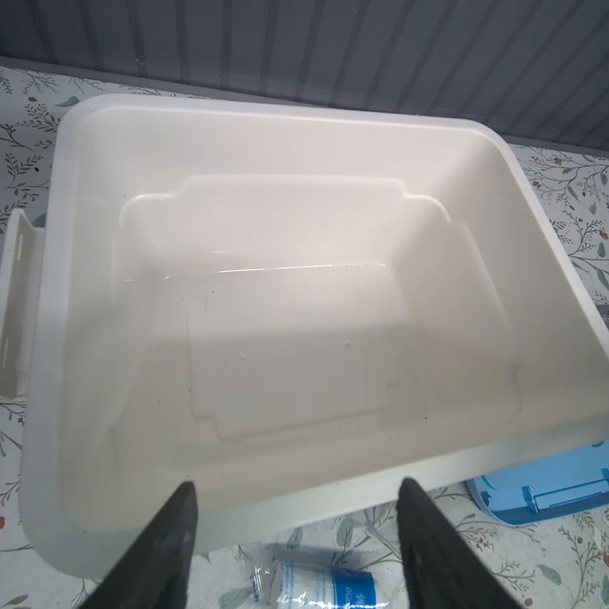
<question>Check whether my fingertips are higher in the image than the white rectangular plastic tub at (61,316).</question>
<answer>No.</answer>
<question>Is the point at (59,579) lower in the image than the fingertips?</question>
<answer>Yes.</answer>
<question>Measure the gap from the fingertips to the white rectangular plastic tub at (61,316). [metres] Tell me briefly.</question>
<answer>0.133 m, roughly.</answer>
